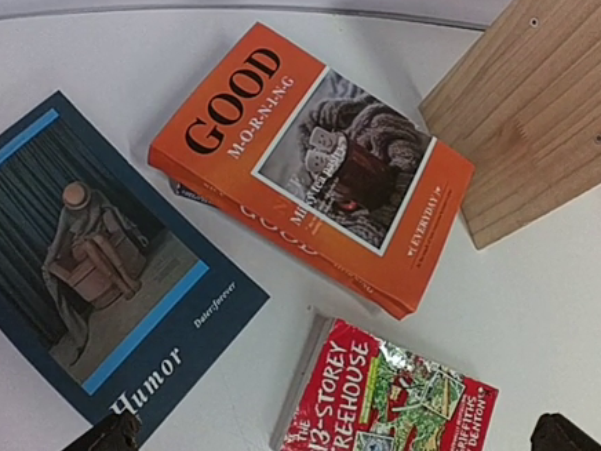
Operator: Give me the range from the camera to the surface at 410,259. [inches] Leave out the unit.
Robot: 16.3
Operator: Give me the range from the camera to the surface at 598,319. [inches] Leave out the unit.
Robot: 21.3
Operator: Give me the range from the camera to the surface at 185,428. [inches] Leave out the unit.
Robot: 14.2
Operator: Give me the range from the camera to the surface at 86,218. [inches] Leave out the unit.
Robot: 14.1
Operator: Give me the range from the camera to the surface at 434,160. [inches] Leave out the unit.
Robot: 17.9
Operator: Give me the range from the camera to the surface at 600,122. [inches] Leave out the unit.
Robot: 13.3
